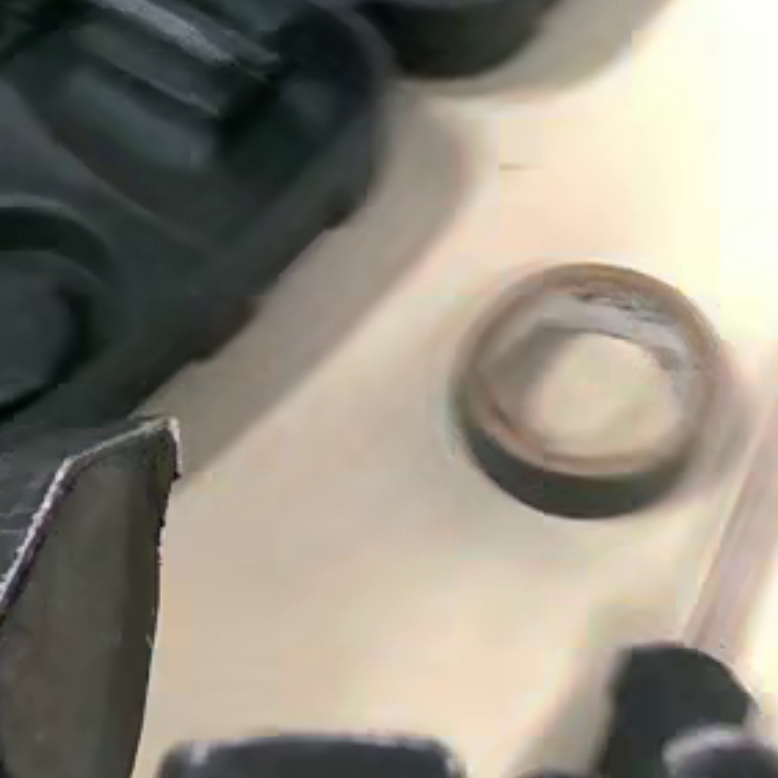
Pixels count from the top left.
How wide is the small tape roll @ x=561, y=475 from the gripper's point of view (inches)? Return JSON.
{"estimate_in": 1.9}
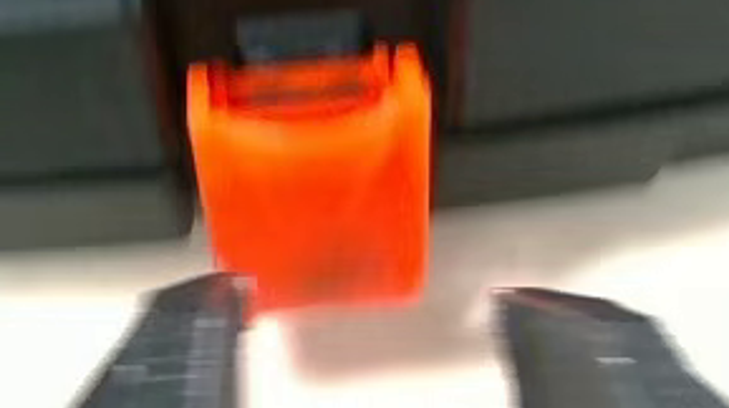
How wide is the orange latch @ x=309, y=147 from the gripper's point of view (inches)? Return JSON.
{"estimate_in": 1.1}
